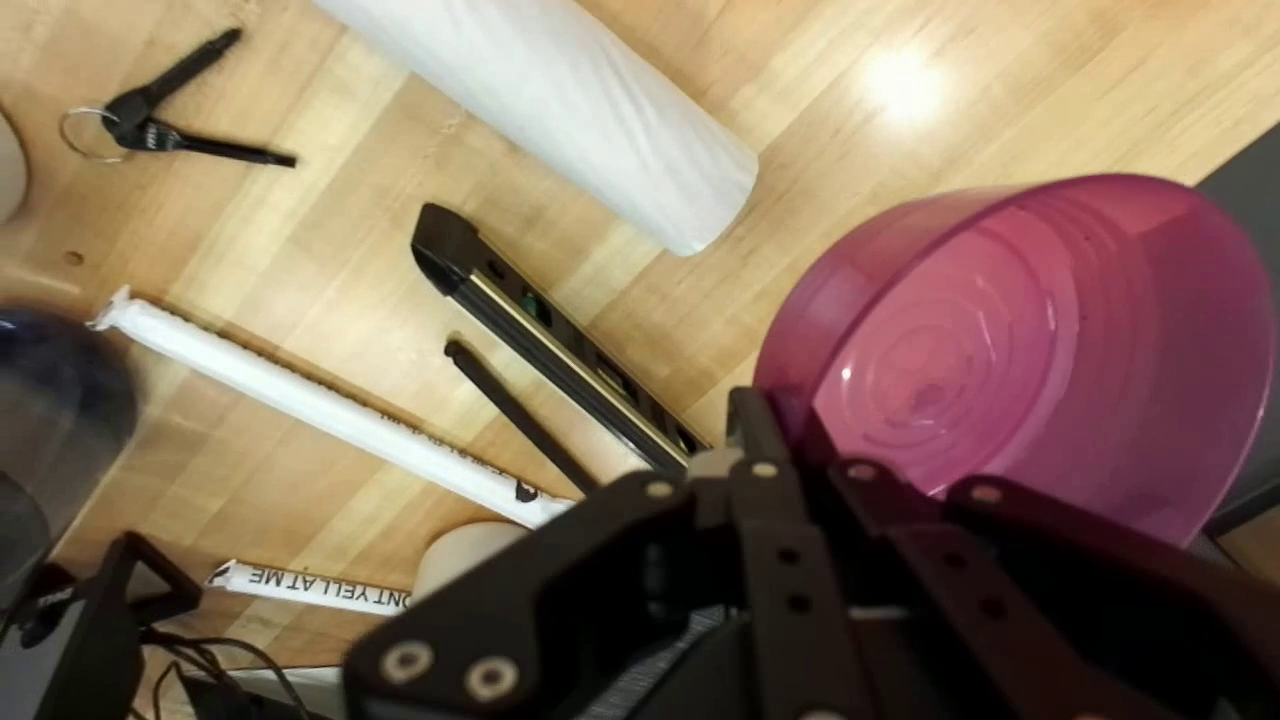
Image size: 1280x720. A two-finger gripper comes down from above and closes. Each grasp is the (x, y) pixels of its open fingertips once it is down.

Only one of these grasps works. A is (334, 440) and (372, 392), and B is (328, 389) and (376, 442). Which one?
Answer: A

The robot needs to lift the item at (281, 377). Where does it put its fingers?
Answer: [[326, 447], [393, 390]]

